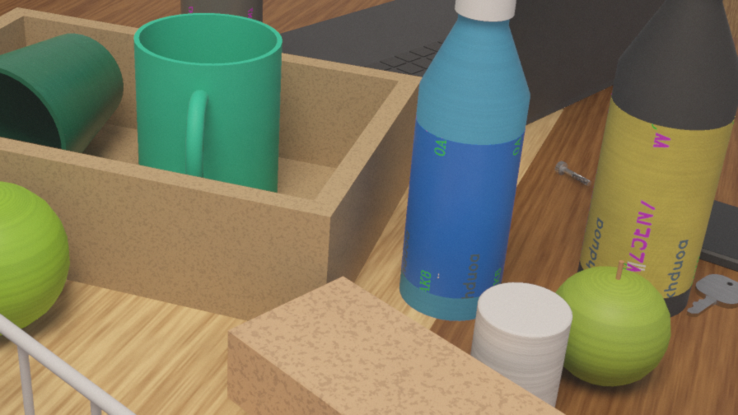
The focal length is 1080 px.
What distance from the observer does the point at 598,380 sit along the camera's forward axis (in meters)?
0.542

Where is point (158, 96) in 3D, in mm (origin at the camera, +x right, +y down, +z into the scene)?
(-123, -65, 633)

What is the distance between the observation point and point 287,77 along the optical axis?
0.725m

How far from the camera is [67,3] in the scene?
39.70 inches

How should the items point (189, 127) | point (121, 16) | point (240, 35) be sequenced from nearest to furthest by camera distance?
point (189, 127) → point (240, 35) → point (121, 16)

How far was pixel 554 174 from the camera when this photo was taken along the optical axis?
76.9 cm

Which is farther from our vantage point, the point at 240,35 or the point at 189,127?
the point at 240,35

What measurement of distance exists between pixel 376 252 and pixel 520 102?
0.508 ft

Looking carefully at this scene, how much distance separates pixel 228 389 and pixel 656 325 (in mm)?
212

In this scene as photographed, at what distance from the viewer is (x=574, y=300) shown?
0.539 meters

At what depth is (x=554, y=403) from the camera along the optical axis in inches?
20.88

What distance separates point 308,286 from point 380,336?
6.7cm

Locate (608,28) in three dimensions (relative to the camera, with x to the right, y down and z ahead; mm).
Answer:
(185, -139, 836)

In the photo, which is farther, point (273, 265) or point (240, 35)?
point (240, 35)

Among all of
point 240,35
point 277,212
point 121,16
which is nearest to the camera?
point 277,212

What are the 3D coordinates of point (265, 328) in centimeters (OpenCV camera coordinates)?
(-4.9, 5.8, 51.2)

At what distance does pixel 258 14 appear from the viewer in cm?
76.6

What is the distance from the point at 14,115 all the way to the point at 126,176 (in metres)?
0.195

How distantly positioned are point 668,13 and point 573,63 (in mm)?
276

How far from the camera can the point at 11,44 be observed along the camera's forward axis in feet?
2.468

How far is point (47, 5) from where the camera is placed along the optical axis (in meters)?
1.001

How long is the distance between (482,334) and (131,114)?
1.206ft
